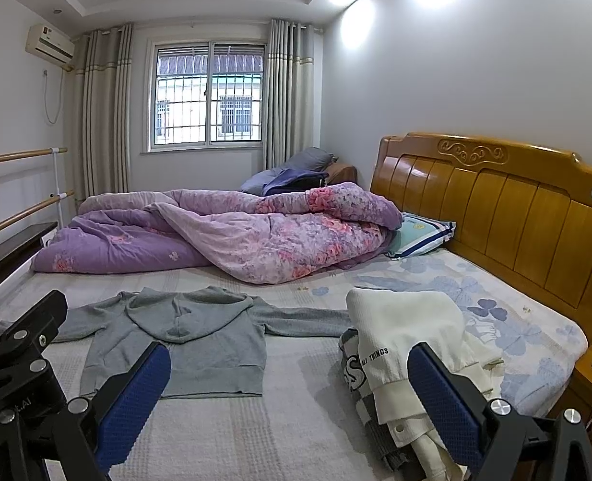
I want to know how far the point at (210, 372) is from the camera. (in feet) Tell me briefly. -> It's about 1.9 ft away.
Give the depth of the point at (373, 98) relative to the camera. (in feet) Tell me briefly. -> Around 7.3 ft.
is the camera less than 4 ft away from the point at (69, 208)
Write 1 for yes and 0 for no. -> 0
